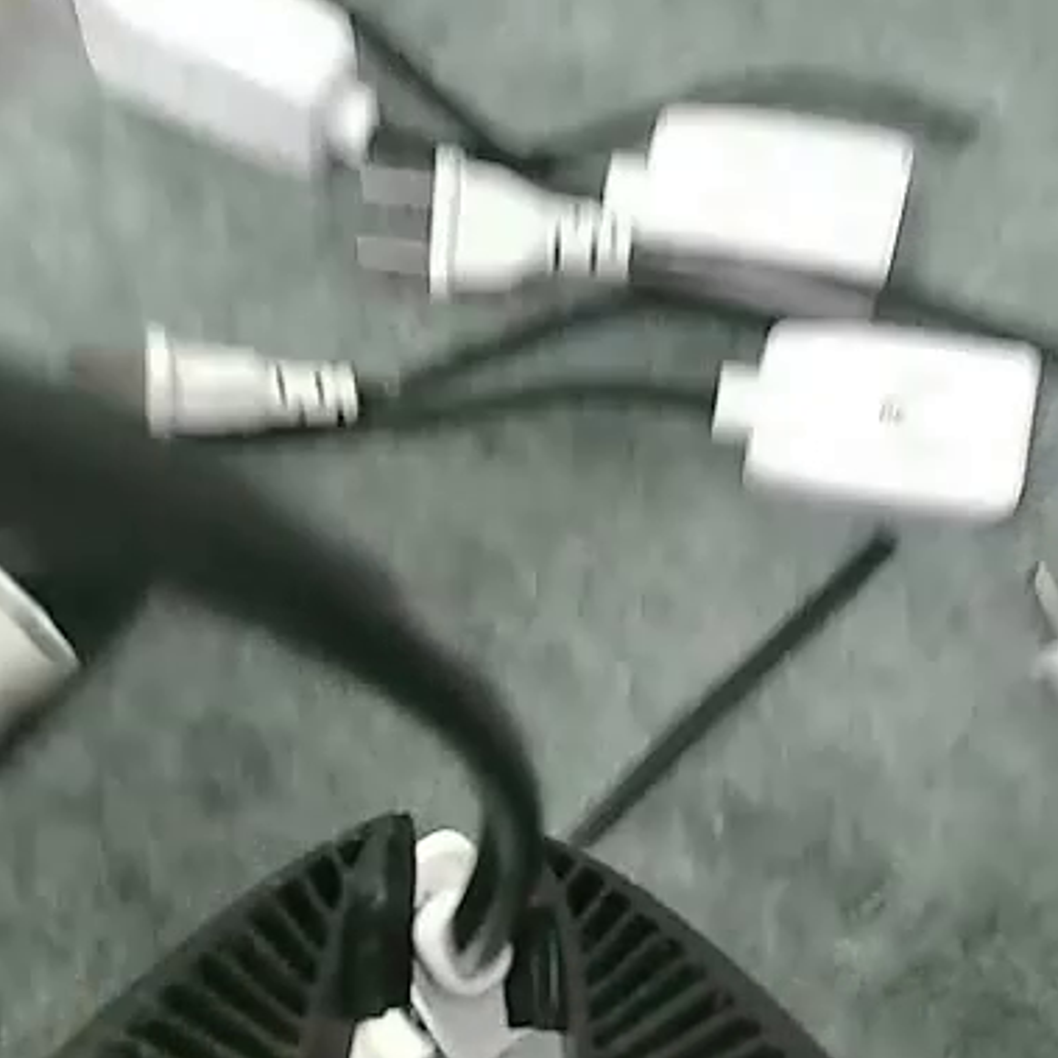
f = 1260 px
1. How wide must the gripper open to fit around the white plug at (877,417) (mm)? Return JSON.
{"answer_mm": 34}
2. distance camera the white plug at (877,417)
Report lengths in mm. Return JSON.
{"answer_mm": 234}
